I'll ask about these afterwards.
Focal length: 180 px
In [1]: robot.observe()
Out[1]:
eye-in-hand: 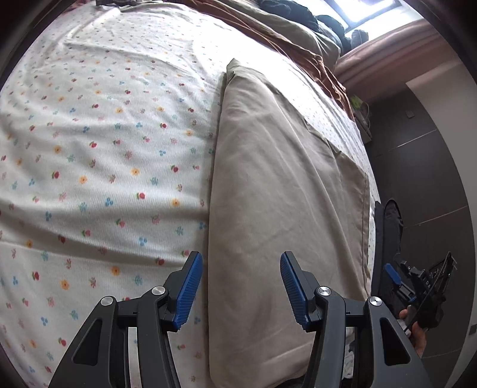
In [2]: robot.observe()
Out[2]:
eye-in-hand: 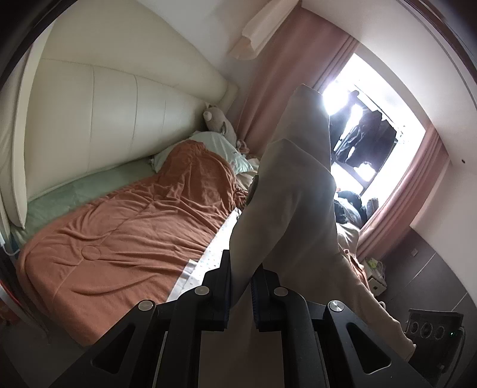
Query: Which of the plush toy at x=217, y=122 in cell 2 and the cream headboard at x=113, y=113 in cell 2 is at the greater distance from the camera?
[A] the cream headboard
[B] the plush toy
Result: [B] the plush toy
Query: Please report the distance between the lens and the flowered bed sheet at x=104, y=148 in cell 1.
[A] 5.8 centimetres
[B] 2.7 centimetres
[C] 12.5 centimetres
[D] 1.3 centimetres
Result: [C] 12.5 centimetres
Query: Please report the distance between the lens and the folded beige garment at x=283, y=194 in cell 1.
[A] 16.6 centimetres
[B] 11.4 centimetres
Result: [A] 16.6 centimetres
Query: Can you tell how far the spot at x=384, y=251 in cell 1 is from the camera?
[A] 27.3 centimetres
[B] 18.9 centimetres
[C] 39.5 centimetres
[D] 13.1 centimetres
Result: [C] 39.5 centimetres
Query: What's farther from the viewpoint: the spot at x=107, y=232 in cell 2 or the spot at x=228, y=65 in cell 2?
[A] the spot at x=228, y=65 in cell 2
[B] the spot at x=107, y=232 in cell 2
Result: [A] the spot at x=228, y=65 in cell 2
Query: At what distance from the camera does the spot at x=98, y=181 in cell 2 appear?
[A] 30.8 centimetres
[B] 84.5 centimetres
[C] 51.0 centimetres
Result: [C] 51.0 centimetres
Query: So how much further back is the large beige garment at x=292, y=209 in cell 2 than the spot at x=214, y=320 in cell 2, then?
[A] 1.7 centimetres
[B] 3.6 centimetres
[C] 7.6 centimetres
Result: [B] 3.6 centimetres
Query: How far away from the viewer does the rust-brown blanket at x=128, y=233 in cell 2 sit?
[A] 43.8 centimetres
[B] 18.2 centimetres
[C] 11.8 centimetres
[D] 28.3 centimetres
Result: [A] 43.8 centimetres
